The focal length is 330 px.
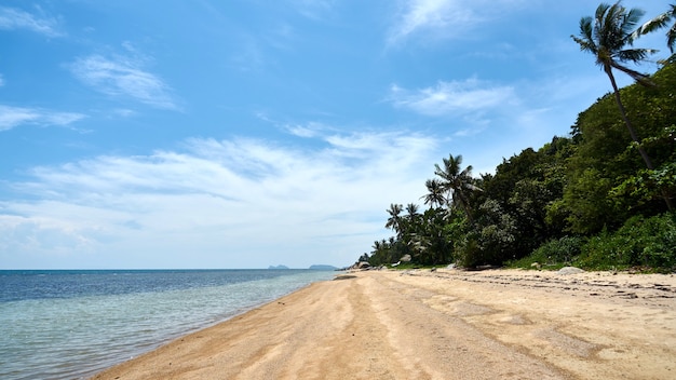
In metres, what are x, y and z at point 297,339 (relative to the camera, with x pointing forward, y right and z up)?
(10.23, -1.24, -4.58)

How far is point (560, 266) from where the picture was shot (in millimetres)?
23391

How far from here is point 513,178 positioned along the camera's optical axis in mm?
40844

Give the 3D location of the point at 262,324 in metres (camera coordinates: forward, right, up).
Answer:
(15.52, -3.49, -6.25)

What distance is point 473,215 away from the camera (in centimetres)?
4519

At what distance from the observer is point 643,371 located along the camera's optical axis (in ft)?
16.5

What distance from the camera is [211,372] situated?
7.96 meters

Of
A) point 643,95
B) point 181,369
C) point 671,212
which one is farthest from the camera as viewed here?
point 643,95

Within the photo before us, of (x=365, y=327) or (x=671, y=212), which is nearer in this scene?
(x=365, y=327)

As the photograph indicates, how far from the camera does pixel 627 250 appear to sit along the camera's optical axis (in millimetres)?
17766

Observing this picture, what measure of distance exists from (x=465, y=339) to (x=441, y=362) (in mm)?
1721

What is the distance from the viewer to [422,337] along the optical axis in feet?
27.3

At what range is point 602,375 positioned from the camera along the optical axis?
5059 mm

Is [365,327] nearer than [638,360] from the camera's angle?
No

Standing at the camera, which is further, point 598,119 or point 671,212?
point 598,119

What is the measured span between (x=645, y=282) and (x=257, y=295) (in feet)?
107

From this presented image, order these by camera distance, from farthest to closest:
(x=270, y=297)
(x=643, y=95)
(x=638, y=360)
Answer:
(x=270, y=297), (x=643, y=95), (x=638, y=360)

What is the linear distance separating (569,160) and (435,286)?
19214 mm

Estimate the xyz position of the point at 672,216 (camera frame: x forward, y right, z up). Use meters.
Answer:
(17.17, 17.19, -1.36)

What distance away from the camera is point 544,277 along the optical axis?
19.4m

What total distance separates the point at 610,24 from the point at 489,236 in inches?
823

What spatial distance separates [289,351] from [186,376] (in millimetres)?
2521

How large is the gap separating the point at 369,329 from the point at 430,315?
7.63ft
